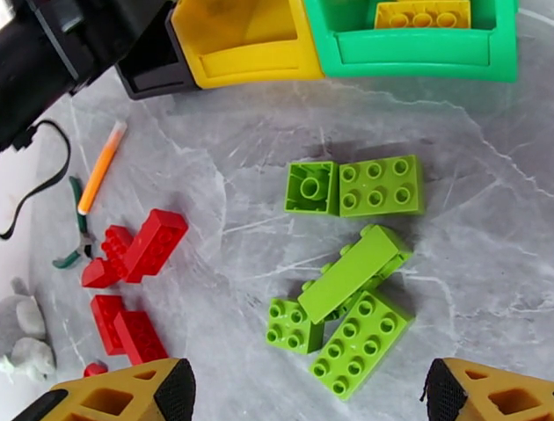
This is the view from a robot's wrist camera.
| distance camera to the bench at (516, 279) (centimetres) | 16.7 |
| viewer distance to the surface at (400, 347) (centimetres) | 20.0 |
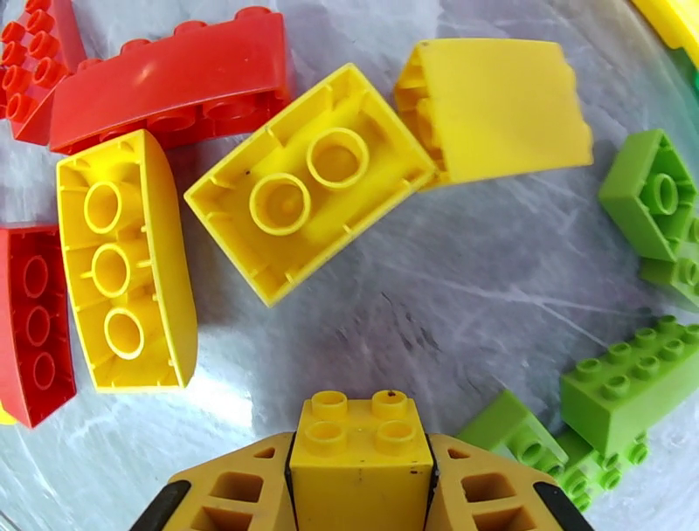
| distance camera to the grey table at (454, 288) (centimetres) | 10.4 |
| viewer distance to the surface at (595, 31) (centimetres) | 9.7 |
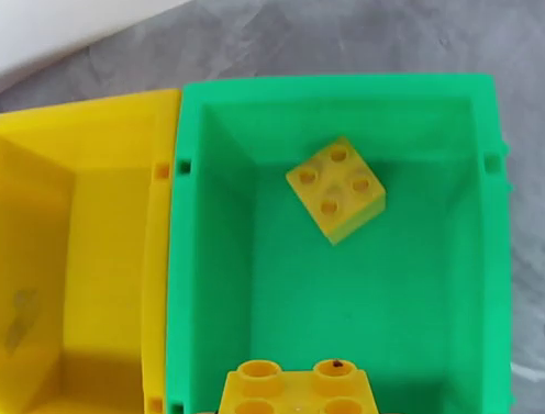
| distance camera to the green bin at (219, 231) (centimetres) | 18.9 |
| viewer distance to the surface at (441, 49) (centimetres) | 23.6 |
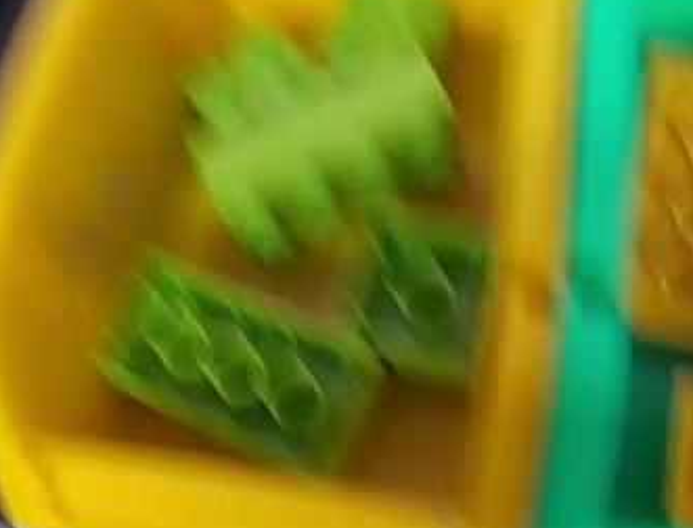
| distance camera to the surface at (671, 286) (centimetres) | 20.0 |
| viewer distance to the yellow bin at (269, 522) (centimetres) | 17.5 |
